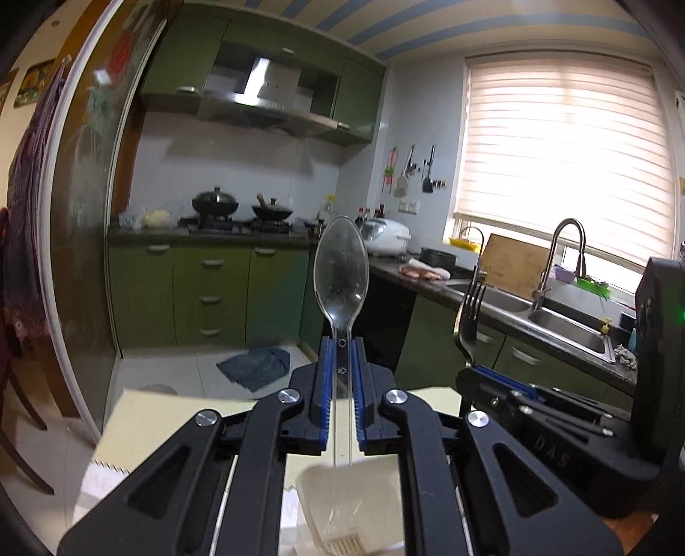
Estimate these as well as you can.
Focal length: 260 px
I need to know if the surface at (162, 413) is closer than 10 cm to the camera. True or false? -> false
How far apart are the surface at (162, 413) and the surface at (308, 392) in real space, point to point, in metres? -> roughly 0.345 m
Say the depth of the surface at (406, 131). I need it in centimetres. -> About 171.7 cm from the camera.
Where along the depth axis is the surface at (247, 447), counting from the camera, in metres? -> Looks like 0.054 m.
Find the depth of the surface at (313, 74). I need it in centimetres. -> It's 156.3 cm away.
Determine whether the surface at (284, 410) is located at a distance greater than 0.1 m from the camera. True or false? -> false
